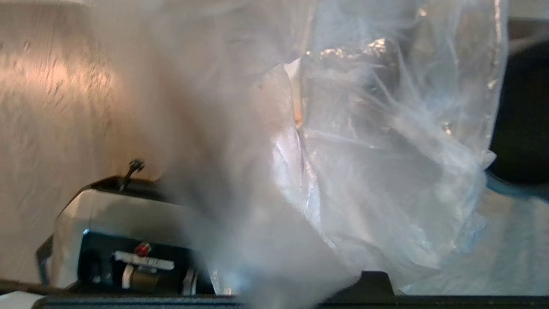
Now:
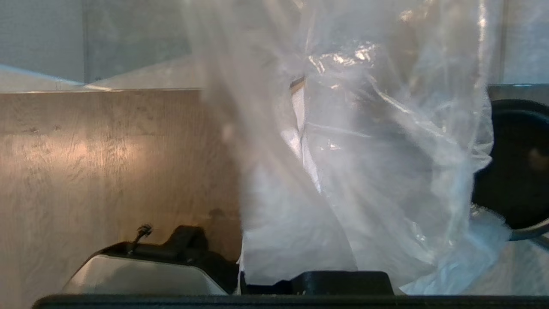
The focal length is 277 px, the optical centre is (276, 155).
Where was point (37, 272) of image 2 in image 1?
[31, 199]
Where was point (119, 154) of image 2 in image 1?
[103, 81]
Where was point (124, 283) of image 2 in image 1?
[117, 218]
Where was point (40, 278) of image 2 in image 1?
[35, 204]
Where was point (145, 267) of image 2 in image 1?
[137, 203]
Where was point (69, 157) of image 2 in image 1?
[47, 81]
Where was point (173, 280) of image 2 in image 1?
[167, 218]
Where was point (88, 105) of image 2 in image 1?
[61, 19]
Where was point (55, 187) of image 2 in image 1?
[37, 114]
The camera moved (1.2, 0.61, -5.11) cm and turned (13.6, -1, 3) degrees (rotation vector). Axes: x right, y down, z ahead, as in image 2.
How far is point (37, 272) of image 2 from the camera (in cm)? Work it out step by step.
Match in image 1: (31, 199)
Lens distortion: small
Without the rotation = (31, 199) rotated by (-13.6, 1, -3) degrees = (26, 283)
Shift in x = 26 - 37 = -11 px
Pixels from centre = 26 - 276 = -250 px
Depth = (focal length * move right - pixels from centre * move ahead) / shift = (277 * 1.2 - (-250) * (-5.11)) / (-11) = (332.4 - 1277.5) / (-11) = -945.1 / (-11) = 85.9 cm
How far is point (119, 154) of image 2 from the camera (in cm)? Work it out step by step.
Match in image 1: (103, 81)
Lens distortion: small
Without the rotation = (103, 81) rotated by (-13.6, 1, -3) degrees = (113, 157)
Shift in x = 113 - 119 = -6 px, too small to triangulate
Depth by eye ~ 81.9 cm
